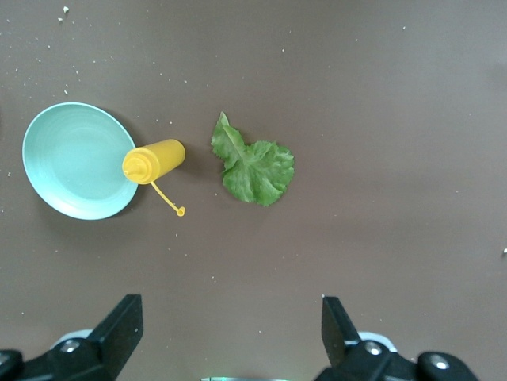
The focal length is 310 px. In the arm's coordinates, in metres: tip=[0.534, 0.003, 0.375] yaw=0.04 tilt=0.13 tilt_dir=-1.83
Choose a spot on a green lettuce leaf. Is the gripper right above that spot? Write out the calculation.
Green lettuce leaf: pixel (254, 167)
Where the gripper would land: (255, 175)
Offset right in the image ~ -0.001 m
Offset up in the image ~ 0.014 m
Image right, in the arm's axes = (cos(yaw), sin(yaw)) = (cos(0.04), sin(0.04)) = (0.999, 0.040)
Image up, in the arm's axes = (-sin(yaw), cos(yaw)) = (-0.040, 0.999)
Move = offset right * image right + offset up * image up = -0.001 * (0.999, 0.040) + 0.014 * (-0.040, 0.999) = (-0.002, 0.014) m
New position = tip + move = (0.534, 0.003) + (-0.002, 0.014) = (0.532, 0.017) m
Distance to move = sqrt((-0.002)**2 + 0.014**2) = 0.014 m
Lined up (within 0.02 m)? 0.014 < 0.02, so yes
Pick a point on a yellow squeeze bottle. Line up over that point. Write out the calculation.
Yellow squeeze bottle: pixel (154, 162)
Where the gripper would land: (255, 175)
Offset right in the image ~ -0.123 m
Offset up in the image ~ 0.042 m
Image right, in the arm's axes = (cos(yaw), sin(yaw)) = (cos(0.04), sin(0.04)) = (0.999, 0.040)
Image up, in the arm's axes = (-sin(yaw), cos(yaw)) = (-0.040, 0.999)
Move = offset right * image right + offset up * image up = -0.123 * (0.999, 0.040) + 0.042 * (-0.040, 0.999) = (-0.125, 0.037) m
New position = tip + move = (0.534, 0.003) + (-0.125, 0.037) = (0.409, 0.040) m
Distance to move = sqrt((-0.125)**2 + 0.037**2) = 0.130 m
Lined up already (within 0.02 m)? 0.130 >= 0.02, so no
